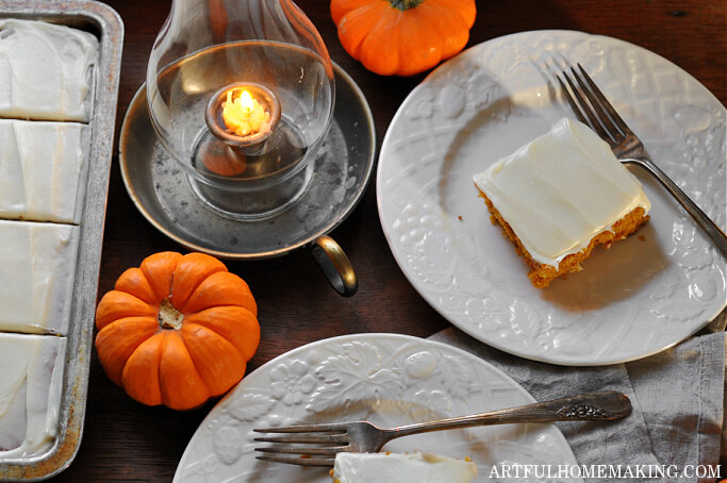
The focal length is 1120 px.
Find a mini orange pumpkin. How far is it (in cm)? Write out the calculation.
Location: (177, 329)
Endpoints: (100, 359), (253, 301)
Apparent span = √((253 − 100)² + (359 − 301)²) = 164 px
Actual span ≈ 8.0 cm
Depth = focal length × actual span / apparent span = 1120 × 8.0 / 164 = 54.6 cm
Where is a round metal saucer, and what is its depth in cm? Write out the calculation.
Location: (264, 234)
Endpoints: (130, 196), (370, 172)
Apparent span = √((370 − 130)² + (196 − 172)²) = 241 px
Actual span ≈ 13.3 cm
Depth = focal length × actual span / apparent span = 1120 × 13.3 / 241 = 61.8 cm
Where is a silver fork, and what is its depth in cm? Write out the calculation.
Location: (374, 435)
Endpoints: (255, 448), (629, 400)
Apparent span = √((629 − 255)² + (448 − 400)²) = 377 px
Actual span ≈ 18.6 cm
Depth = focal length × actual span / apparent span = 1120 × 18.6 / 377 = 55.3 cm
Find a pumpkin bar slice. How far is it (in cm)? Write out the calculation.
Location: (563, 199)
Endpoints: (489, 207), (642, 188)
Apparent span = √((642 − 489)² + (207 − 188)²) = 154 px
Actual span ≈ 8.2 cm
Depth = focal length × actual span / apparent span = 1120 × 8.2 / 154 = 59.6 cm
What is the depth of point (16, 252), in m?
0.559
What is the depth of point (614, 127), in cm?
63.2
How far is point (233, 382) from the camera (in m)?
0.555
